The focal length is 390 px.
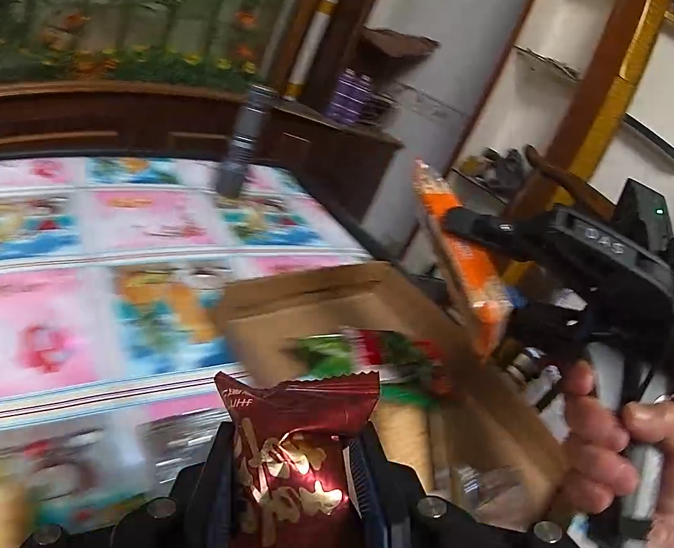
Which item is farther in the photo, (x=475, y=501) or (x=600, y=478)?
(x=475, y=501)

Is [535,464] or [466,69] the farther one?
[466,69]

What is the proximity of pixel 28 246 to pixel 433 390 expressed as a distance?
1.241ft

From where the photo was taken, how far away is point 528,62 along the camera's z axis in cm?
113.4

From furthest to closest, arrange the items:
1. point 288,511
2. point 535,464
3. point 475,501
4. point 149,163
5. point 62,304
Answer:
point 149,163 → point 535,464 → point 62,304 → point 475,501 → point 288,511

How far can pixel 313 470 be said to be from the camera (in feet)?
0.305

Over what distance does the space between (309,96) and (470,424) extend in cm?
151.3

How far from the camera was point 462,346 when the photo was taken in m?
0.364

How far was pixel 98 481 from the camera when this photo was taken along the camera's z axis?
157mm

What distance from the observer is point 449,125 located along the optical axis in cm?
153.4

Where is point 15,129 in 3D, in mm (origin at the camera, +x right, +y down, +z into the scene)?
(-888, -462, 781)

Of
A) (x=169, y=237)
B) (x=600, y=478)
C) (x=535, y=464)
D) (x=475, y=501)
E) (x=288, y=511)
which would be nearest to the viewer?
(x=288, y=511)

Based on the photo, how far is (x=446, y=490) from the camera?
0.219m

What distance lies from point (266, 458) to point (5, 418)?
7.35 inches

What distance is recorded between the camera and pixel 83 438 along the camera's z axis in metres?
0.173

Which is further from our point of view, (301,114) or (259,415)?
(301,114)

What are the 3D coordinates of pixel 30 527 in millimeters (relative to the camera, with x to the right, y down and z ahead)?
(-141, 113, 109)

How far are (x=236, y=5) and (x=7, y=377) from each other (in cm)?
138.4

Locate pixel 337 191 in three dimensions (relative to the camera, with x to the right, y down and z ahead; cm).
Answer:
(0.8, -35.6, 165.7)

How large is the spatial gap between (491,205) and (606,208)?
614 millimetres

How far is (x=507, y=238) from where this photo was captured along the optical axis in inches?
7.61

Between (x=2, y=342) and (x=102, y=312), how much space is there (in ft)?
0.270

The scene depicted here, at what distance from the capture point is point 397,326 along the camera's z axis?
0.399 m
